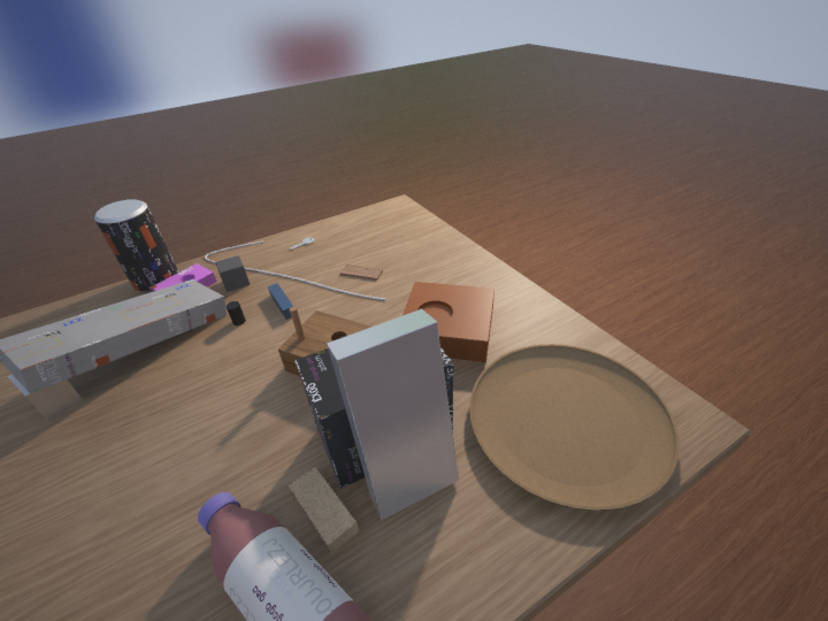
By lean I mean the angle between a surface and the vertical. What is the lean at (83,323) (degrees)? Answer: about 77°
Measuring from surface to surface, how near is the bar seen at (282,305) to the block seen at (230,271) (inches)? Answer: about 2 inches
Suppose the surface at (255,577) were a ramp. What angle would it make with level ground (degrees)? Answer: about 19°
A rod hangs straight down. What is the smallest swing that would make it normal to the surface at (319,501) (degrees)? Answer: about 0°
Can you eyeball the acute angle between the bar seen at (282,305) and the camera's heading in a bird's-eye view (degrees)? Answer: about 30°
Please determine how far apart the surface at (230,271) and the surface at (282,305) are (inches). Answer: about 4 inches
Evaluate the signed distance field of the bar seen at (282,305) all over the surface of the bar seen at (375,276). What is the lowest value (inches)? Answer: about 4 inches
